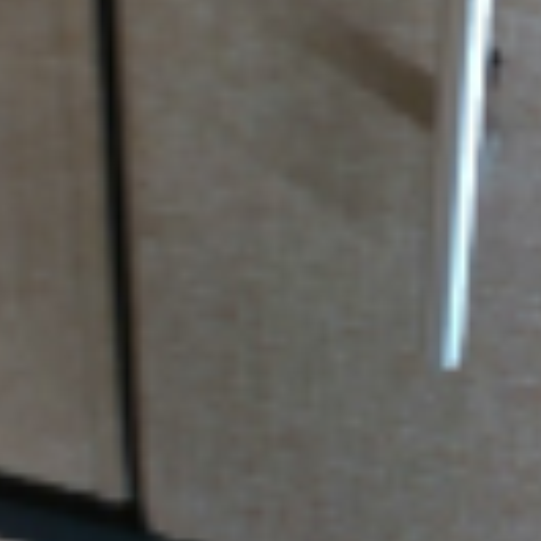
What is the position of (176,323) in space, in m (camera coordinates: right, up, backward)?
(-0.029, -0.012, -0.311)

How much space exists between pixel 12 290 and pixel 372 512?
0.13 m

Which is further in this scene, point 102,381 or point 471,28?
point 102,381

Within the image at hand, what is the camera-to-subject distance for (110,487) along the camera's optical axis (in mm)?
348

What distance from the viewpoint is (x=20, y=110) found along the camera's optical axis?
0.30m

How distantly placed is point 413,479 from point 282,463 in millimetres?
42

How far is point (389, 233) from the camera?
0.911 ft

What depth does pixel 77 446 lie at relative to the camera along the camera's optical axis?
344 millimetres

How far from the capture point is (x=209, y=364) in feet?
1.02

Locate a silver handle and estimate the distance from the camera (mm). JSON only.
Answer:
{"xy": [471, 86], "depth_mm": 237}

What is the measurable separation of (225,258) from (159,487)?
73 millimetres

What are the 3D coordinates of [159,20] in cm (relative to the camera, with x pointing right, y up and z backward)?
(-3.0, 5.1, -27.7)

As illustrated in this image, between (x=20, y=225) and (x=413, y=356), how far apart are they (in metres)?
0.13

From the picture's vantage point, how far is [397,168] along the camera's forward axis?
0.27 m

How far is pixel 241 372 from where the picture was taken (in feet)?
1.01

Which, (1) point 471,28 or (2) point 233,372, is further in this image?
(2) point 233,372

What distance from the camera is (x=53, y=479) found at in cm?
35.2
